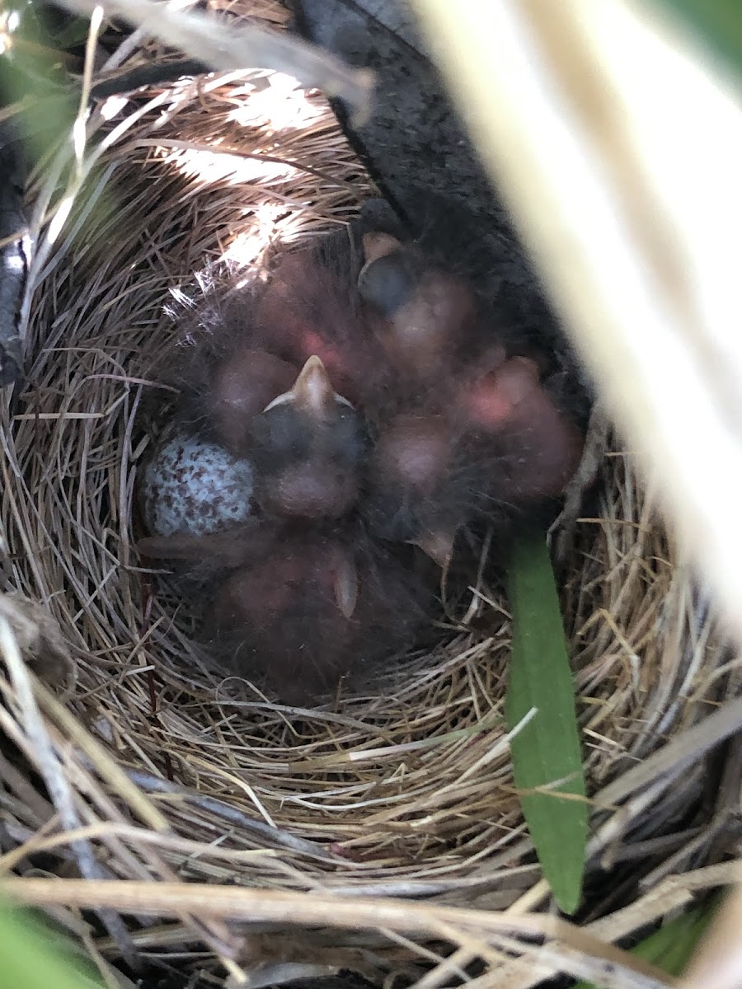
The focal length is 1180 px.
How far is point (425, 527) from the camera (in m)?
0.177
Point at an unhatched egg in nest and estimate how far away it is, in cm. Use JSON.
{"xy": [194, 488], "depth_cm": 18.9}
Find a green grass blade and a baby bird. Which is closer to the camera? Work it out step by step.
Green grass blade: pixel (547, 726), depth ≈ 16.2 cm
Baby bird: pixel (301, 603), depth ≈ 18.3 cm
Compare the depths: 16.2 < 18.3
Closer to the camera: green grass blade
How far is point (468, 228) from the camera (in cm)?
18.4
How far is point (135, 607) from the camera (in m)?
0.198
